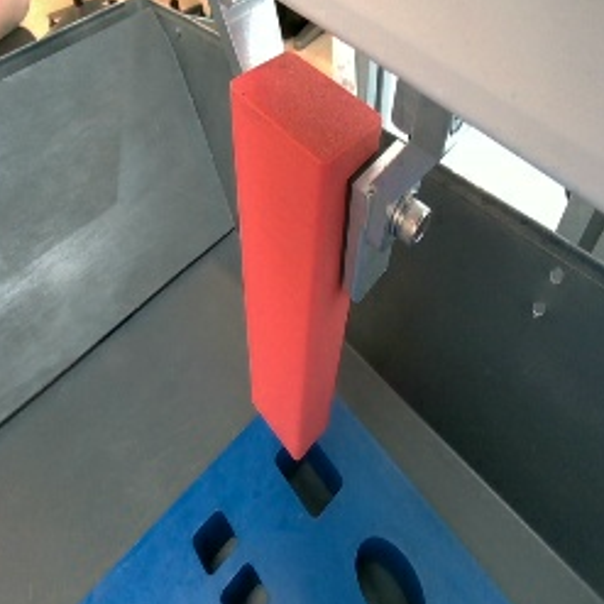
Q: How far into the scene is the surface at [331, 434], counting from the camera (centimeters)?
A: The camera is 27.1 cm from the surface at [331, 434].
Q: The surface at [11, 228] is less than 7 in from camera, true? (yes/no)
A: no
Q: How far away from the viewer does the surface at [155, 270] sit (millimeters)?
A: 407 mm from the camera.
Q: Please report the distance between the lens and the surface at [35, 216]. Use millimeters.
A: 361 mm or so.
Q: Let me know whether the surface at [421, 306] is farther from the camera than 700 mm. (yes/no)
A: no
